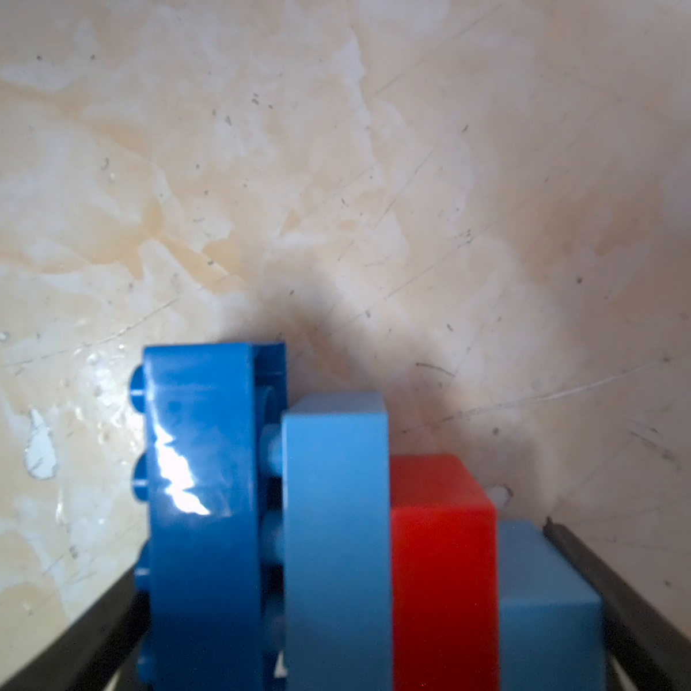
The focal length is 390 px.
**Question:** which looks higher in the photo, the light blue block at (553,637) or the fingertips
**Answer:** In the photo, the fingertips appear higher than the light blue block at (553,637).

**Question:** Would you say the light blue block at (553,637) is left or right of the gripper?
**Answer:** With the gripper as reference, the light blue block at (553,637) sits to the right.

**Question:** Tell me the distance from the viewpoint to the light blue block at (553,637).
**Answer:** In this image, the depth of the light blue block at (553,637) is roughly 71 mm.

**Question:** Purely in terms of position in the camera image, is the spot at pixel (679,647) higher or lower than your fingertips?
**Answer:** In the camera image, the spot at pixel (679,647) appears lower than the fingertips.

